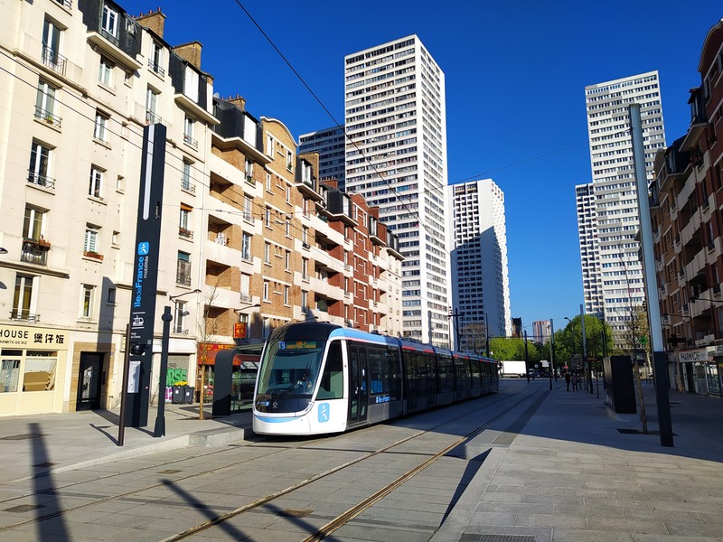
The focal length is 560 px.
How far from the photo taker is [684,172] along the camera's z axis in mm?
40312

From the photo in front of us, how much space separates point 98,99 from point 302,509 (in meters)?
25.1

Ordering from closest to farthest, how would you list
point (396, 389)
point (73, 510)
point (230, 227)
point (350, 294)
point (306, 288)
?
point (73, 510) → point (396, 389) → point (230, 227) → point (306, 288) → point (350, 294)

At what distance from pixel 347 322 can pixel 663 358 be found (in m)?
40.4

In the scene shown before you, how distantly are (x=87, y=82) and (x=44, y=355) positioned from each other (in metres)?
12.6

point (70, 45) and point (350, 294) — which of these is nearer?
point (70, 45)

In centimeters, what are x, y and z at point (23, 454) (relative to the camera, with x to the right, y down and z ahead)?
(-746, 405, 1223)

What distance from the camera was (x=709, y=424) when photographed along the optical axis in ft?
60.6

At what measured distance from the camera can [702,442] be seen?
13695 millimetres

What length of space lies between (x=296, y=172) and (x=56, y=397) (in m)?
26.1

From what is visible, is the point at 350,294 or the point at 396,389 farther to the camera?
the point at 350,294

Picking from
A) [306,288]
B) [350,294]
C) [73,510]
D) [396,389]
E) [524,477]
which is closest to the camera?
[73,510]

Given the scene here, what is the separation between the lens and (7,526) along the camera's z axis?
6.63 metres

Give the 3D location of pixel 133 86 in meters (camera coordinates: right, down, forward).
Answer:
(-11.82, -9.57, 28.75)

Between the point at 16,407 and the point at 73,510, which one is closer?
the point at 73,510

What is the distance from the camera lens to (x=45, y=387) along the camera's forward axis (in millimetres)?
23281

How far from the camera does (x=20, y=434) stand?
15844 millimetres

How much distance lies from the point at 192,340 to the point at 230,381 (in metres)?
11.4

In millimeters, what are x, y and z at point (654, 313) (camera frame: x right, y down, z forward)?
(7030, 1007, 13305)

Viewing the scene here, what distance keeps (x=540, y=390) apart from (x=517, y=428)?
122 feet

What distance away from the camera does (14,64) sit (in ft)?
74.2

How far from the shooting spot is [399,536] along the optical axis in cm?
629

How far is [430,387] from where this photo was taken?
24.4 m
